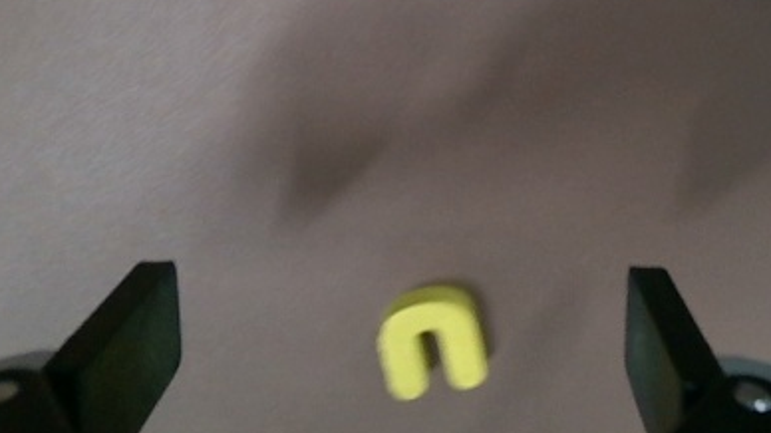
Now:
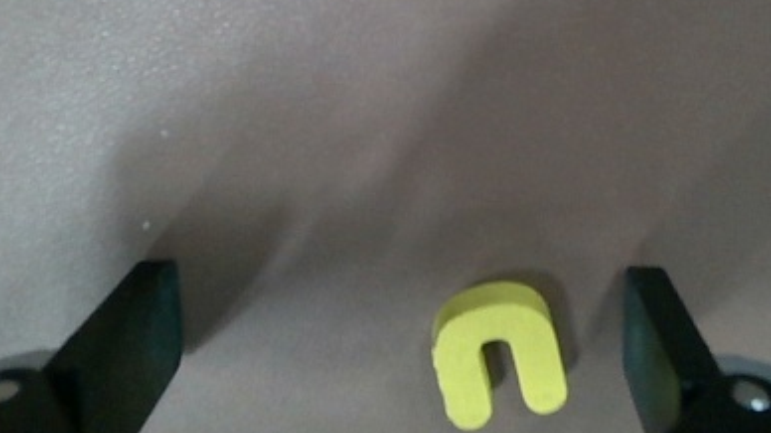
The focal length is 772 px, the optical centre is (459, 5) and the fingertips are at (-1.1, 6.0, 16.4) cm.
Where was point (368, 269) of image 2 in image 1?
[333, 273]
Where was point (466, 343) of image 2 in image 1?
[405, 333]
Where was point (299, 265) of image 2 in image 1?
[277, 269]
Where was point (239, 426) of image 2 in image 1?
[227, 393]
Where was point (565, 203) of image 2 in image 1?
[489, 226]
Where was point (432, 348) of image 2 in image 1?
[379, 336]
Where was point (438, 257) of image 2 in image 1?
[388, 265]
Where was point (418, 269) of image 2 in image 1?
[372, 274]
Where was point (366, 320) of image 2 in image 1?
[330, 314]
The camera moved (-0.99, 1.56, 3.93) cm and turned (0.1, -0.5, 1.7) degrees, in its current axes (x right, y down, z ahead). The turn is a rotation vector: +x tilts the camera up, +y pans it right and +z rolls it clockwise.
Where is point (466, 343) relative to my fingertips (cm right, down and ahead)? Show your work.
Match in image 1: (405, 333)
Lens distortion: small
Corrected for the turn = (405, 333) rotated by (-0.1, 0.5, -1.7) degrees = (422, 336)
Shift in x = 422 − 466 = -44 px
Pixels from centre = 422 − 459 = -37 px
Depth = (focal length × move right − pixels from centre × move ahead) ÷ shift = (772 × (-0.99) − (-37) × 3.93) ÷ (-44) = (-764.28 − (-145.41)) ÷ (-44) = -618.87 ÷ (-44) = 14.1 cm
Right of the camera = (x − centre x) × depth ÷ focal length = (466 − 459) × 14.1 ÷ 772 = 0.1 cm
Down from the camera = (y − centre y) × depth ÷ focal length = (343 − 5) × 14.1 ÷ 772 = 6.2 cm
Offset = (right, down, depth) − fingertips = (0.1, 6.2, 14.1) − (-1.1, 6.0, 16.4) = (1.2, 0.2, -2.3) cm
Between the fingers? yes
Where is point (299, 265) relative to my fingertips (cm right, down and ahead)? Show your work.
Match in image 1: (277, 269)
Lens distortion: small
Corrected for the turn = (277, 269) rotated by (-0.1, 0.5, -1.7) degrees = (292, 275)
Shift in y = 275 − 265 = 10 px
Pixels from centre = 275 − 5 = 270 px
Depth = (focal length × move down − pixels from centre × move ahead) ÷ shift = (772 × 1.56 − 270 × 3.93) ÷ 10 = (1204.32 − 1061.1) ÷ 10 = 143.22 ÷ 10 = 14.3 cm
Right of the camera = (x − centre x) × depth ÷ focal length = (299 − 459) × 14.3 ÷ 772 = -3.0 cm
Down from the camera = (y − centre y) × depth ÷ focal length = (265 − 5) × 14.3 ÷ 772 = 4.8 cm
Offset = (right, down, depth) − fingertips = (-3.0, 4.8, 14.3) − (-1.1, 6.0, 16.4) = (-1.9, -1.2, -2.1) cm
Between the fingers? maybe
